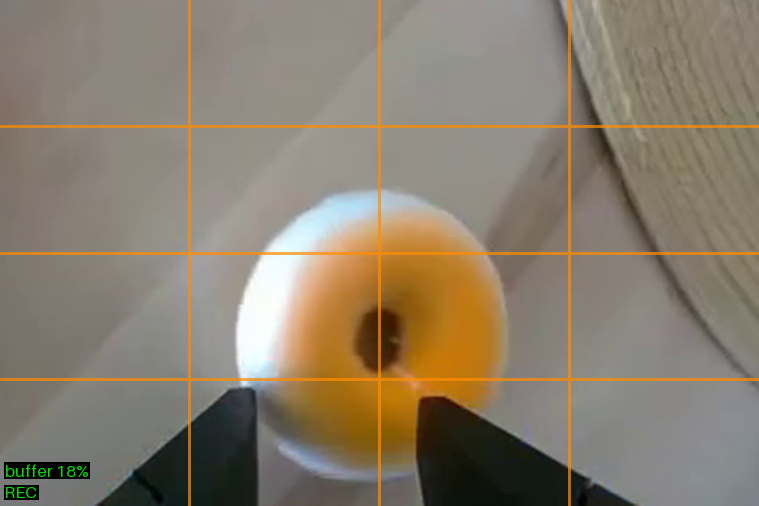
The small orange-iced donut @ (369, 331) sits 0.02 metres from the gripper's fingertips.
